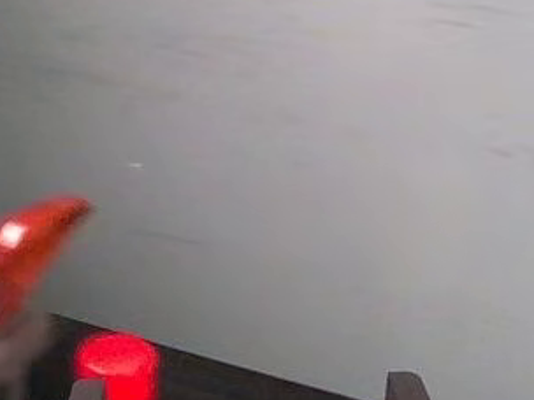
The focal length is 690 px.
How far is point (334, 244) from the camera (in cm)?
83.3
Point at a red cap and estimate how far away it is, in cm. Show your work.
Pixel: (120, 360)
Endpoints: (78, 378), (155, 378)
Span in the image = 155 - 78 = 77 px
True span ~ 2.9 cm
Distance = focal length * true span / span in the image = 690 * 2.9 / 77 = 26.0 cm
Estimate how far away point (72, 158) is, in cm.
92.5
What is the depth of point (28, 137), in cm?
94.0
